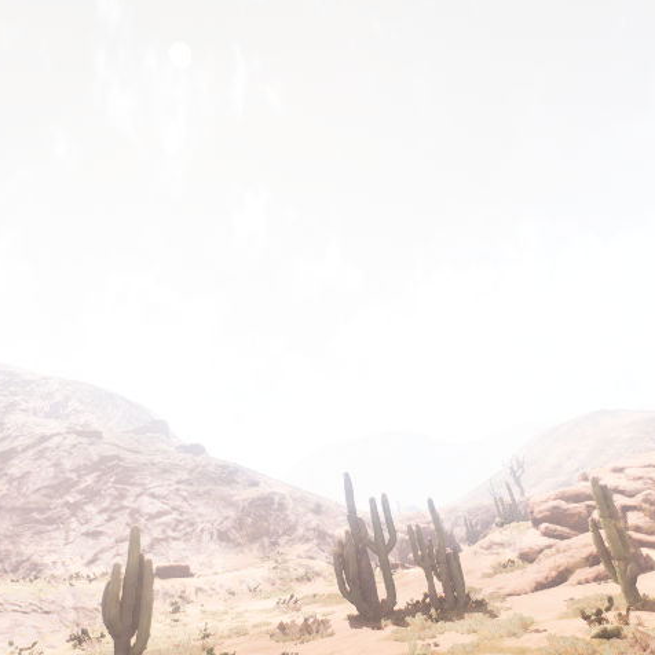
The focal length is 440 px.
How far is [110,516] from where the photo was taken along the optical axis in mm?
42622

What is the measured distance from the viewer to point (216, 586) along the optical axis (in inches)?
1067

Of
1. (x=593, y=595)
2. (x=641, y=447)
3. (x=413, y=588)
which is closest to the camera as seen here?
(x=593, y=595)

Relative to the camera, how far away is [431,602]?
52.1ft

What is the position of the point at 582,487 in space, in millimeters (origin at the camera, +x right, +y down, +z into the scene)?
(14760, 9460, 25890)

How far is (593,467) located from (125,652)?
245ft

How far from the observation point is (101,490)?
153ft

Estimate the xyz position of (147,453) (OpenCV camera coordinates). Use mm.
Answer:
(-25206, 17884, 60200)

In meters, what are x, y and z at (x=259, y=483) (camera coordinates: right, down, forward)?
(-9.47, 21.67, 59.42)

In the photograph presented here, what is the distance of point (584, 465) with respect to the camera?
71346mm

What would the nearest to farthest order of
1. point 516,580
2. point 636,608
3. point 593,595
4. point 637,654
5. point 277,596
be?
point 637,654, point 636,608, point 593,595, point 516,580, point 277,596

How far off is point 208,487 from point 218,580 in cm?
2515

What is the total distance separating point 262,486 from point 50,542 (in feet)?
85.0

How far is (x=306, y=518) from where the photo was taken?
160 feet

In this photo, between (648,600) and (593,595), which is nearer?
(648,600)

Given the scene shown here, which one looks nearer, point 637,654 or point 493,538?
point 637,654

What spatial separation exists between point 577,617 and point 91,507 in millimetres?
45481

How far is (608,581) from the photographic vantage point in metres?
16.8

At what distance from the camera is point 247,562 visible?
3810 centimetres

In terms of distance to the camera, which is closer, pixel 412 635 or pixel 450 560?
pixel 412 635

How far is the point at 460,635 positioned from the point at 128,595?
10563 mm

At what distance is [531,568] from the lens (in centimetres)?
2000

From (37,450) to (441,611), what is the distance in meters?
57.9
